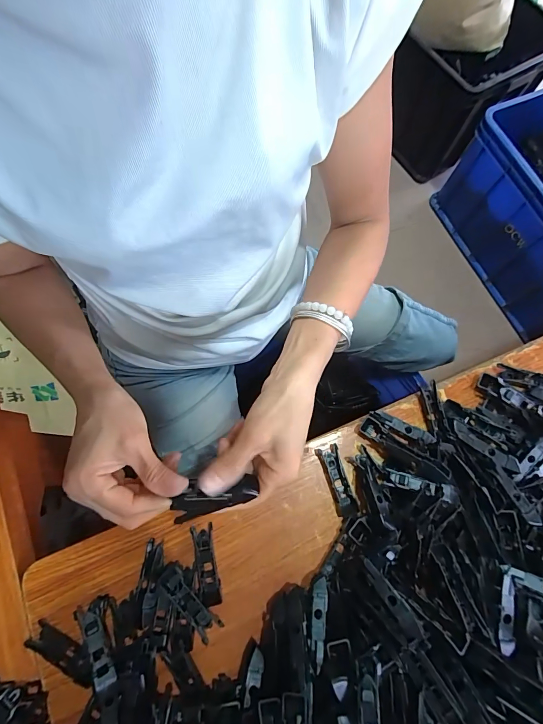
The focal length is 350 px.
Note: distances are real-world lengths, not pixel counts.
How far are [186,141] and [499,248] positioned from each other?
107.9 centimetres

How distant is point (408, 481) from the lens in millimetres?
328

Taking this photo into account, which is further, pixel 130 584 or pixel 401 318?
pixel 401 318

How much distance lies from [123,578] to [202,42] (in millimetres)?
400

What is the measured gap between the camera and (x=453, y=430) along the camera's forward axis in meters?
0.359

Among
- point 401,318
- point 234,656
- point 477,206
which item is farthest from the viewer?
point 477,206

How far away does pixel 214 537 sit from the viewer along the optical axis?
33.4 centimetres

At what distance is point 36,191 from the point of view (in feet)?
0.611

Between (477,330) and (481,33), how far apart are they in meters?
0.855

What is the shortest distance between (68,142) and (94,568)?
34.4 cm

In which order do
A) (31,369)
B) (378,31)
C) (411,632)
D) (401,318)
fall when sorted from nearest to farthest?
(378,31) < (411,632) < (401,318) < (31,369)

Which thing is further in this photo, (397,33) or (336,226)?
(336,226)

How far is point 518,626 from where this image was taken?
274 millimetres

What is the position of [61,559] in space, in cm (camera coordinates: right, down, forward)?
(-19.9, 18.7, 32.8)

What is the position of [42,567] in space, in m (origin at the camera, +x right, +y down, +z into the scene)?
(-0.215, 0.192, 0.324)

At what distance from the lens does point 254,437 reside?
0.254 metres

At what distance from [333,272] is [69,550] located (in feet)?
1.211

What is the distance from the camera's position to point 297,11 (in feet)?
0.568

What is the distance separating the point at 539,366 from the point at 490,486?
0.164 meters

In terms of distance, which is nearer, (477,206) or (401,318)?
(401,318)

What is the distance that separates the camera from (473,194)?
3.180 feet

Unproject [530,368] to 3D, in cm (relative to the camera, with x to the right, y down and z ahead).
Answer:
(29.8, 0.7, 39.7)

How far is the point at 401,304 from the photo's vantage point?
0.555 metres
